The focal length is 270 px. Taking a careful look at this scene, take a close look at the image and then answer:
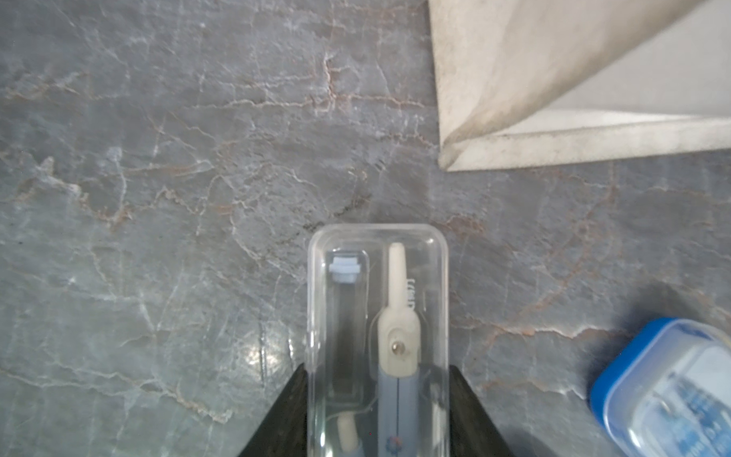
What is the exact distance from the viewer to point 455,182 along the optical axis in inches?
3.80

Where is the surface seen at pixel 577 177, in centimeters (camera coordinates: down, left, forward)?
(-1.8, -7.8, 9.5)

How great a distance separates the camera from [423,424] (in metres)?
0.075

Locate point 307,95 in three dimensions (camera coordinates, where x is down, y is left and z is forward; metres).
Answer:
(-0.046, 0.021, 0.101)

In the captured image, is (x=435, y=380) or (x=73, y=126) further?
(x=73, y=126)

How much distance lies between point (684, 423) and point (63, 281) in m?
0.210

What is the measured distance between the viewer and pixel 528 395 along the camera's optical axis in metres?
0.093

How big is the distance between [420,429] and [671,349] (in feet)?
0.273

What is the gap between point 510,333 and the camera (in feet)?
0.308

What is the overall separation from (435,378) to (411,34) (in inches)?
4.50

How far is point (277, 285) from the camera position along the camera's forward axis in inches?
3.90

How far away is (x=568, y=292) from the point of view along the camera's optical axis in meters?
0.094

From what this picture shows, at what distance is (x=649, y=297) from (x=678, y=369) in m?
0.024

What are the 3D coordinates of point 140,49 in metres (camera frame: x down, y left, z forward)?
(-0.062, 0.083, 0.102)

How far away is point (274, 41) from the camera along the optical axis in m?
0.103

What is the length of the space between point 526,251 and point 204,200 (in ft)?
0.387

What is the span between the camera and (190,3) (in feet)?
0.344

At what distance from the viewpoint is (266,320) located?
99 millimetres

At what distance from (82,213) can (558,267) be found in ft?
0.569
